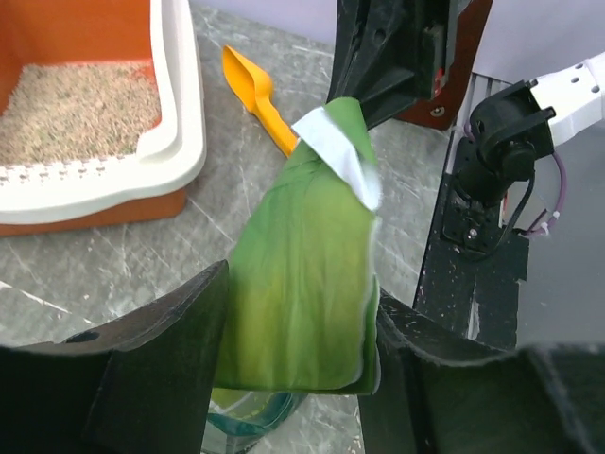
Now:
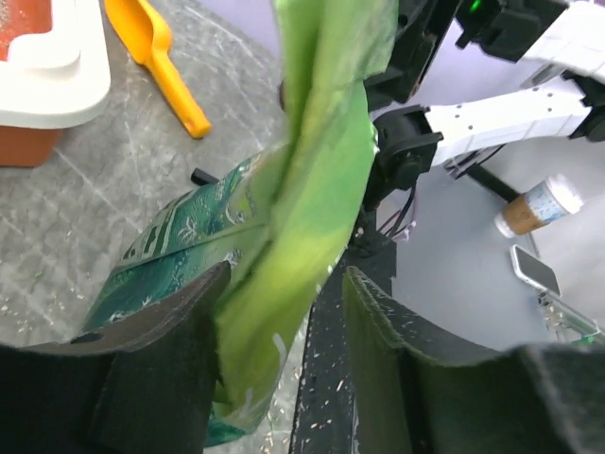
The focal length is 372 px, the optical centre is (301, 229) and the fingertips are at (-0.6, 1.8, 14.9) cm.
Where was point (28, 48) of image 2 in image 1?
[145, 142]
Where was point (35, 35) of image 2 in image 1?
[150, 130]
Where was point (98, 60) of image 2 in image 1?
[195, 132]
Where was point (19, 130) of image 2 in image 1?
[149, 198]
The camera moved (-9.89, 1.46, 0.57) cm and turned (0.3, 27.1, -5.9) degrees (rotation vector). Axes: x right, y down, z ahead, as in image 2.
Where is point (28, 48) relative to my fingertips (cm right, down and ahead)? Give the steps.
In image 1: (145, 142)
Lens distortion: small
Corrected for the turn = (145, 142) rotated by (-0.3, -27.1, 5.9) degrees = (-122, 74)
Parallax in x = -122 - 28 = -150 px
Pixels from centre = -122 - 301 = -423 px
Depth = (focal length * move right - pixels from centre * move ahead) / parallax = (372 * (-9.89) - (-423) * 0.57) / (-150) = (-3679.08 - (-241.11)) / (-150) = -3437.97 / (-150) = 22.9 cm
Right of the camera ~ -17.0 cm
Down from the camera ~ -11.3 cm
Offset = (right, down, depth) - fingertips = (-17.0, -11.3, 22.9) - (-0.6, 1.8, 14.9) = (-16.4, -13.1, 8.0) cm
Would closing now pinch that exact spot? no
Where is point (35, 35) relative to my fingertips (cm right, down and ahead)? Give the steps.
In image 1: (150, 130)
Lens distortion: small
Corrected for the turn = (150, 130) rotated by (-0.3, -27.1, 5.9) degrees = (-110, 60)
Parallax in x = -110 - 35 = -145 px
Pixels from centre = -110 - 301 = -411 px
Depth = (focal length * move right - pixels from centre * move ahead) / parallax = (372 * (-9.89) - (-411) * 0.57) / (-145) = (-3679.08 - (-234.27)) / (-145) = -3444.81 / (-145) = 23.8 cm
Right of the camera ~ -17.3 cm
Down from the camera ~ -12.6 cm
Offset = (right, down, depth) - fingertips = (-17.3, -12.6, 23.8) - (-0.6, 1.8, 14.9) = (-16.7, -14.4, 8.9) cm
Would closing now pinch that exact spot? no
